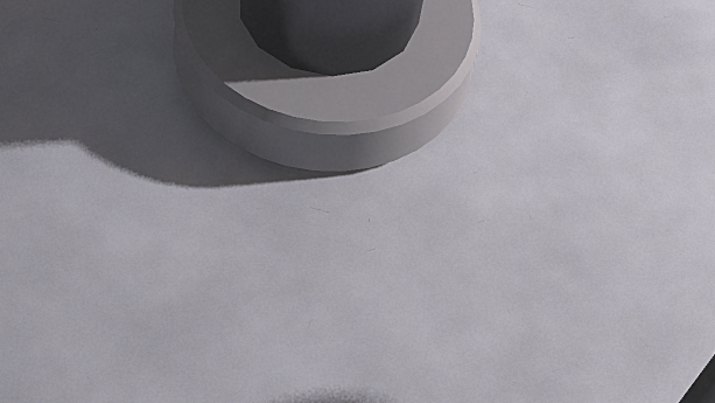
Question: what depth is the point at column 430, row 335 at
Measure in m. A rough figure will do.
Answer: 0.59 metres

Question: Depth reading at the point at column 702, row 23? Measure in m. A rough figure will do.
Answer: 0.71 metres

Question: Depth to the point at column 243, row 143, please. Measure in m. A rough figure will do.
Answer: 0.63 metres

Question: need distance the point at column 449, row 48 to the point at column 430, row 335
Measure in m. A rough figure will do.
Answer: 0.13 metres

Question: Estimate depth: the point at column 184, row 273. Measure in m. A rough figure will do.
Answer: 0.60 metres

